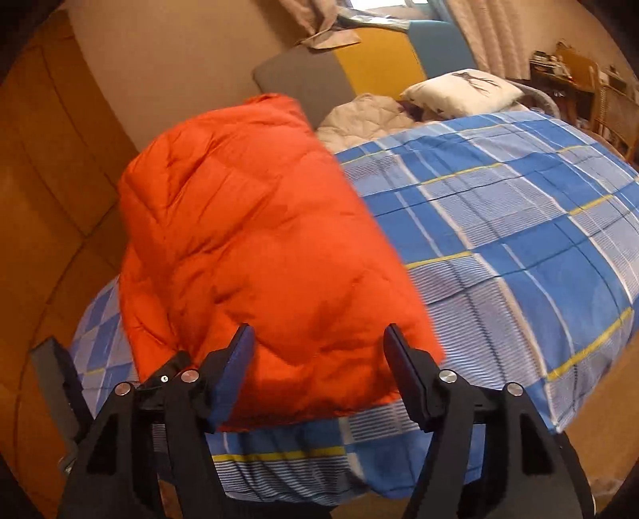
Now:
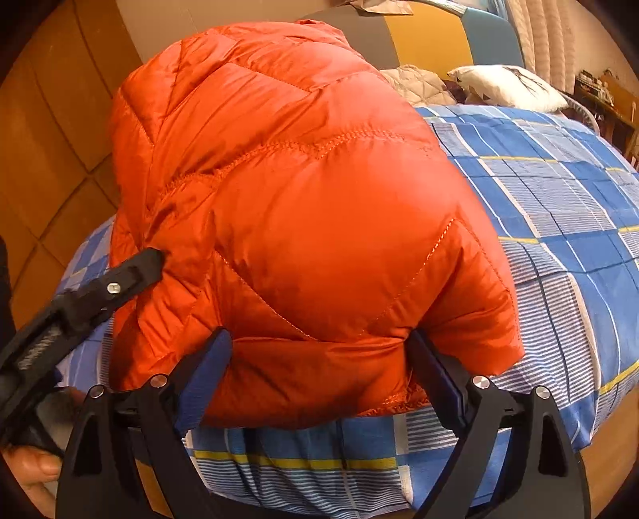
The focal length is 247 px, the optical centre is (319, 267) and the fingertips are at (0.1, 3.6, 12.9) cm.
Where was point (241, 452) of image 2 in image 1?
[238, 452]
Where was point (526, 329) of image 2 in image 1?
[452, 336]
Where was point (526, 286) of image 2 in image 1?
[451, 299]
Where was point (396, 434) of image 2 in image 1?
[341, 428]
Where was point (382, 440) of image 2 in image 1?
[332, 434]
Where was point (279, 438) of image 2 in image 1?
[262, 438]
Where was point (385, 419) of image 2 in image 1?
[332, 419]
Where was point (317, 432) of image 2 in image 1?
[286, 430]
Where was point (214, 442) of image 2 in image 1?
[220, 447]
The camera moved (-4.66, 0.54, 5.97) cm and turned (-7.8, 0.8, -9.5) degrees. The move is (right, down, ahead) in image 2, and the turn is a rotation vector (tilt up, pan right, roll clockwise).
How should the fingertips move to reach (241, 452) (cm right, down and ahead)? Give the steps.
In image 1: (238, 452)
Lens distortion: too large to triangulate
Estimated depth ~ 11.9 cm
Right of the camera ~ -5.0 cm
Down from the camera ~ 11.9 cm
From the fingertips = (right, down, depth) - fingertips = (-5.0, 11.9, 11.9) - (0.1, 3.6, 12.9) = (-5.1, 8.3, -1.0) cm
Would closing now pinch that exact spot? no
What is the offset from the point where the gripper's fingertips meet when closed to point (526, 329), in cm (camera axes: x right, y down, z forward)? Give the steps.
In image 1: (452, 336)
Lens distortion: too large to triangulate
Estimated depth ~ 12.0 cm
Right of the camera ~ 14.2 cm
Down from the camera ~ 4.3 cm
From the fingertips = (right, down, depth) - fingertips = (14.2, 4.3, 12.0) - (0.1, 3.6, 12.9) = (14.1, 0.7, -0.9) cm
Would closing now pinch that exact spot? no
